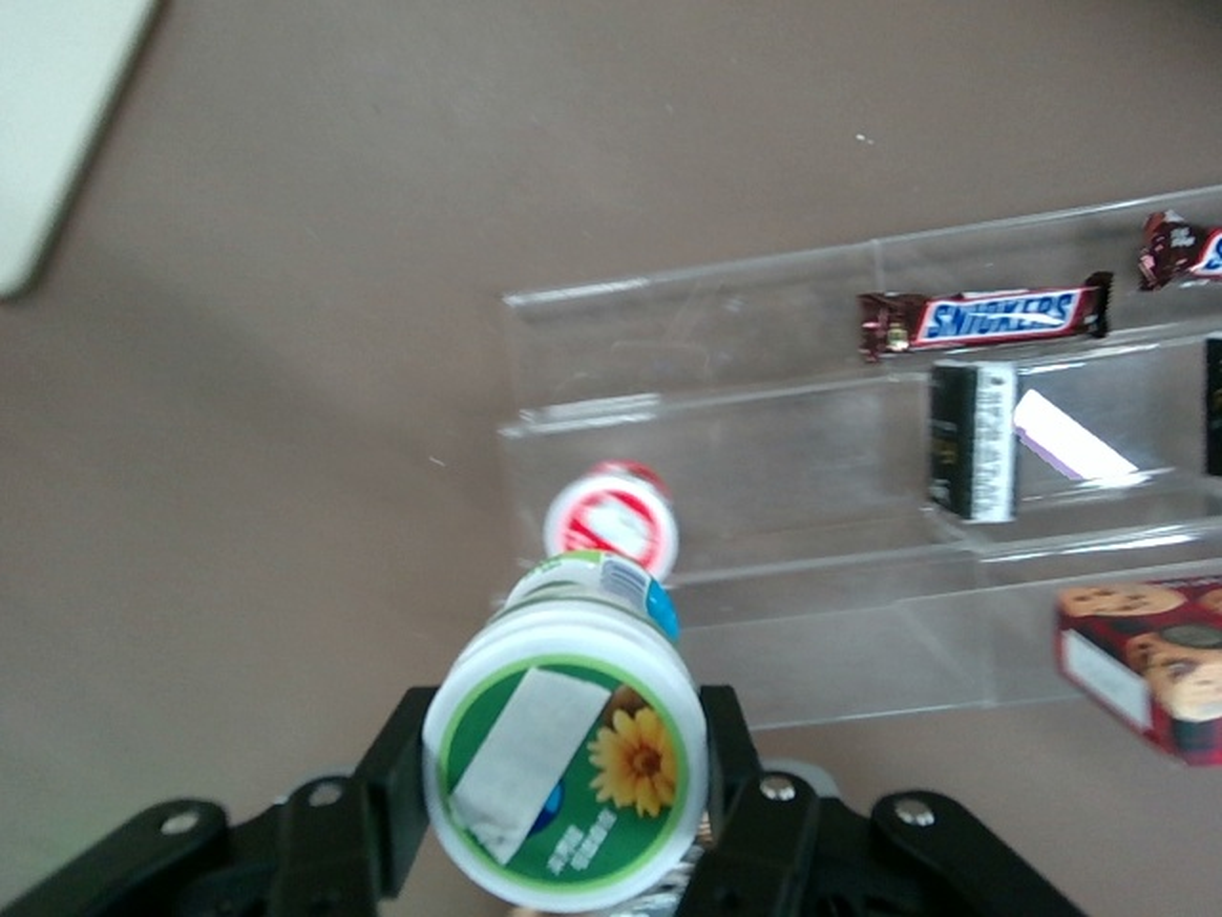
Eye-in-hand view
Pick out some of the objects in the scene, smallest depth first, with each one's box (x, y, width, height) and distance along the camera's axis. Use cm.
1. red cookie box: [1056, 575, 166, 191], 26.8 cm
2. white and red bottle: [544, 460, 134, 121], 32.4 cm
3. black box: [930, 361, 90, 162], 34.0 cm
4. clear plastic tray: [500, 187, 722, 539], 34.6 cm
5. Snickers bar: [1138, 210, 84, 80], 41.5 cm
6. Snickers bar: [859, 271, 254, 90], 43.4 cm

